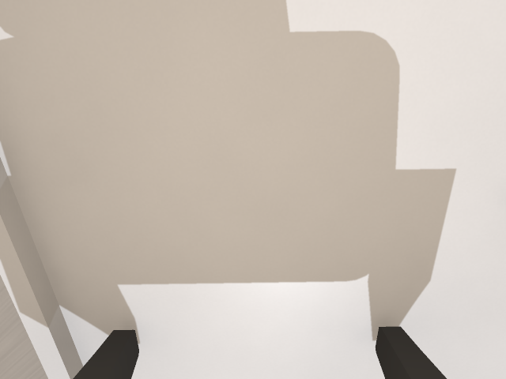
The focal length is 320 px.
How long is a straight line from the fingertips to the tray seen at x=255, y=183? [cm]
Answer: 5.7 centimetres
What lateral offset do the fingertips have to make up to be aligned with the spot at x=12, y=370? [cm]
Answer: 9.6 centimetres left
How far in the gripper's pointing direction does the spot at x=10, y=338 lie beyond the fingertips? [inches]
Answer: 0.2 inches
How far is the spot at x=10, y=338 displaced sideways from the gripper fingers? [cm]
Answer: 9.2 centimetres left
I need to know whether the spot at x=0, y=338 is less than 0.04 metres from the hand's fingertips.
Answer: No
